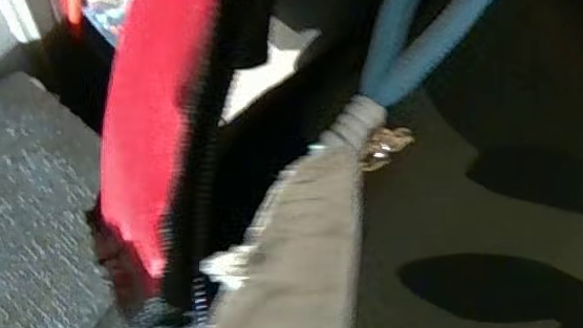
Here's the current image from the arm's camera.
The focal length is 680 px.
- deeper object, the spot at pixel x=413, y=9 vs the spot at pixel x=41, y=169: The spot at pixel x=41, y=169.
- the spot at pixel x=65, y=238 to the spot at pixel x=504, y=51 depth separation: 61 cm.
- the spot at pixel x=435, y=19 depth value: 18 cm.
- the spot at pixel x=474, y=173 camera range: 18 cm.
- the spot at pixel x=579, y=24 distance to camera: 20 cm.
